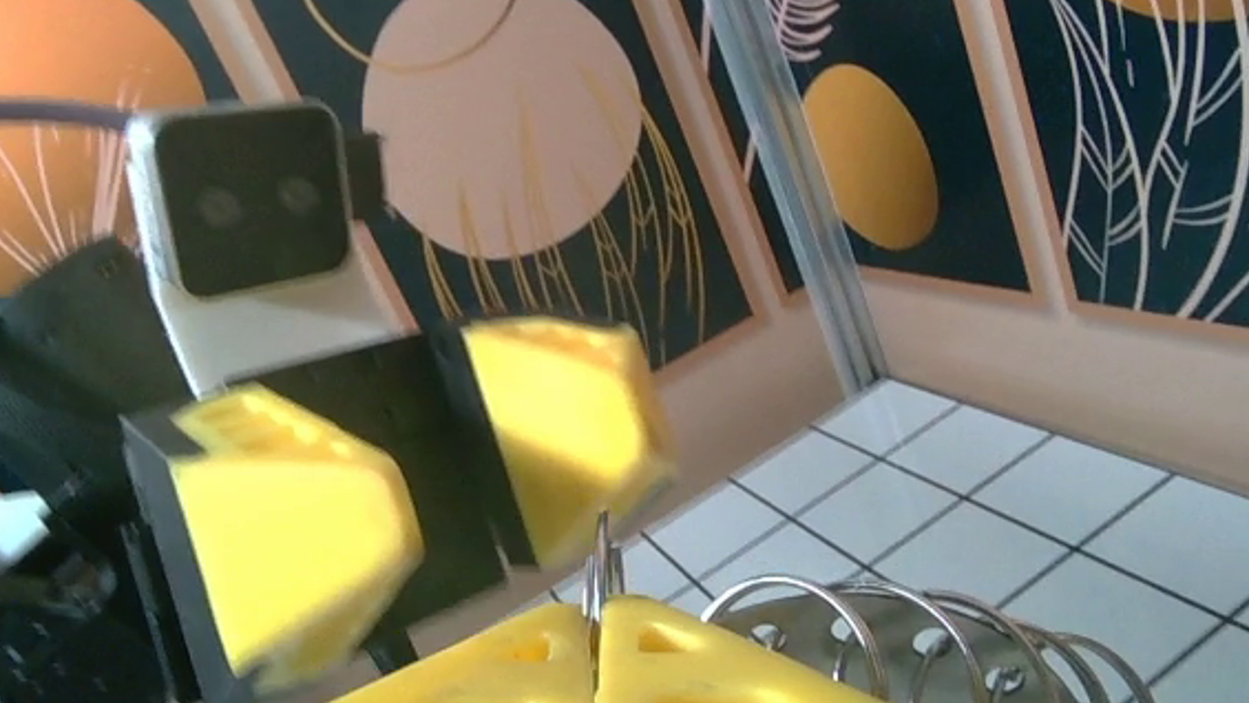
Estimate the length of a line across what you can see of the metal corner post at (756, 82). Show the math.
Actual span ≈ 5.5 cm
Endpoints: (734, 90), (790, 71)
Apparent span = √((790 - 734)² + (90 - 71)²) = 59 px
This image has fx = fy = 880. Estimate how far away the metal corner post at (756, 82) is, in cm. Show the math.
Depth = focal length · actual span / apparent span = 880 · 5.5 / 59 = 82.0 cm
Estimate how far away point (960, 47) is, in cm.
63.1
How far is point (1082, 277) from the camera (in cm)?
63.6
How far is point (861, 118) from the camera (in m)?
0.77
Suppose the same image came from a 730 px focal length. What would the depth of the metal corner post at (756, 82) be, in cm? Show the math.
Depth = focal length · actual span / apparent span = 730 · 5.5 / 59 = 68.1 cm
